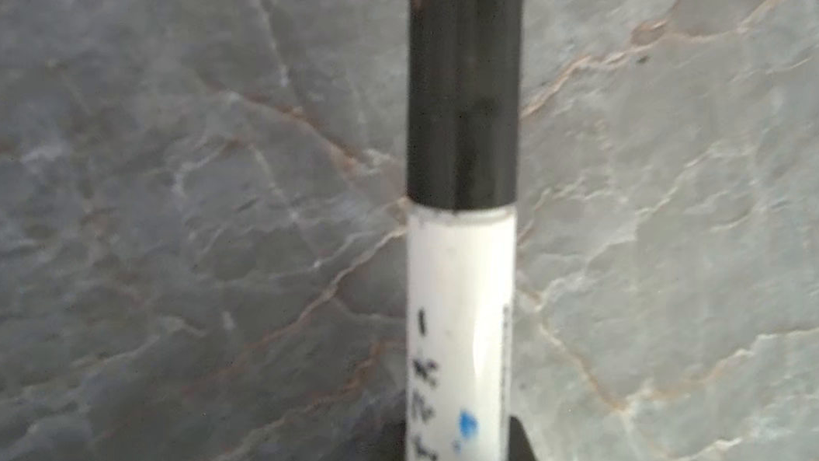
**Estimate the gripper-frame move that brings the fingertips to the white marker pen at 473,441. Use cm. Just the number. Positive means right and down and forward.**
0.5, -2.3, -1.4

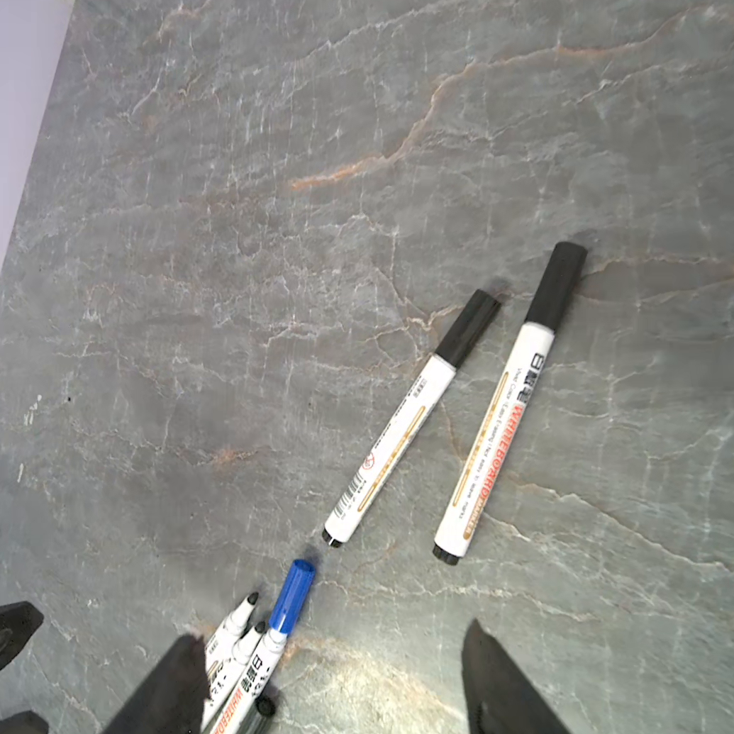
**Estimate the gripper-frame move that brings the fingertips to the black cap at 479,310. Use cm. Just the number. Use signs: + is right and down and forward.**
6.8, -2.0, 14.4

